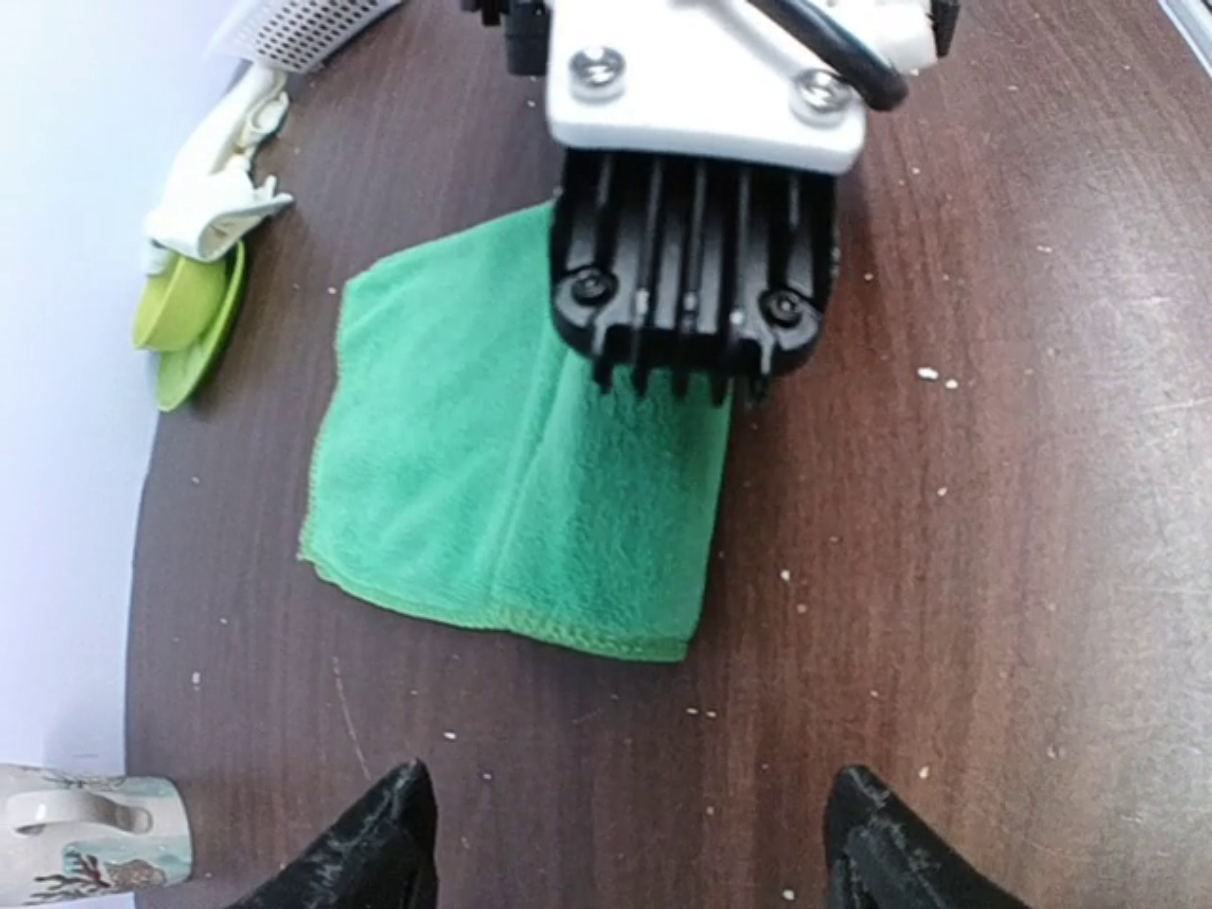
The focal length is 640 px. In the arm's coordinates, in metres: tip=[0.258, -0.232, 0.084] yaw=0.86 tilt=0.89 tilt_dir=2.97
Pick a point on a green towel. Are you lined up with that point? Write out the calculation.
Green towel: at (495, 493)
Going straight down, the gripper lands at: (777, 751)
Offset right in the picture ≈ -0.081 m
Offset up in the picture ≈ 0.076 m
Picture right, in the arm's axes = (cos(yaw), sin(yaw)) = (cos(0.86), sin(0.86)) = (0.652, 0.758)
Picture up, in the arm's axes = (-sin(yaw), cos(yaw)) = (-0.758, 0.652)
Move = offset right × picture right + offset up × picture up = -0.081 × (0.652, 0.758) + 0.076 × (-0.758, 0.652) = (-0.110, -0.012) m
New position = tip + move = (0.258, -0.232) + (-0.110, -0.012) = (0.148, -0.244) m
Length of the move = √((-0.110)² + (-0.012)²) = 0.111 m
Lined up (within 0.02 m)? 0.111 ≥ 0.02, so no
